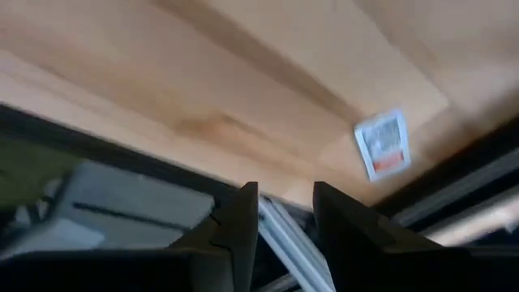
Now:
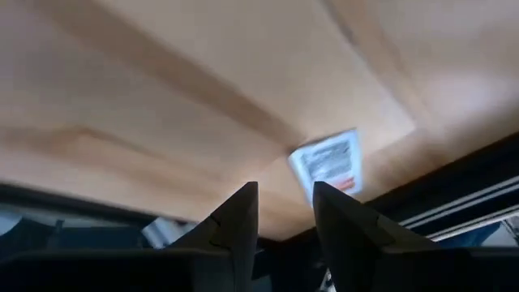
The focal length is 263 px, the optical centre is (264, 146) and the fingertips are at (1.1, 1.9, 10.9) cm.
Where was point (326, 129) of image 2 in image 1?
[379, 107]
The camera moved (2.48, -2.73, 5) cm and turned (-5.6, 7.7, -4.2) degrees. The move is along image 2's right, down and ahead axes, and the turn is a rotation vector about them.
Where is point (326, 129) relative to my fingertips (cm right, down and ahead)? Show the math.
Match in image 1: (379, 107)
Lens distortion: small
Corrected for the turn = (379, 107) rotated by (5.6, -7.7, 4.2) degrees = (344, 90)
Shift in y = 90 - 129 = -39 px
Pixels from centre = 90 - 146 = -56 px
Depth = (focal length × move down - pixels from centre × move ahead) / shift = (263 × (-2.73) - (-56) × 5) / (-39) = (-717.99 - (-280)) / (-39) = -437.99 / (-39) = 11.2 cm
Right of the camera = (x - centre x) × depth / focal length = (326 - 264) × 11.2 / 263 = 2.6 cm
Down from the camera = (y - centre y) × depth / focal length = (129 - 146) × 11.2 / 263 = -0.7 cm
From the fingertips = (right, down, depth) - fingertips = (2.6, -0.7, 11.2) - (1.1, 1.9, 10.9) = (1.5, -2.6, 0.3) cm
Between the fingers? no
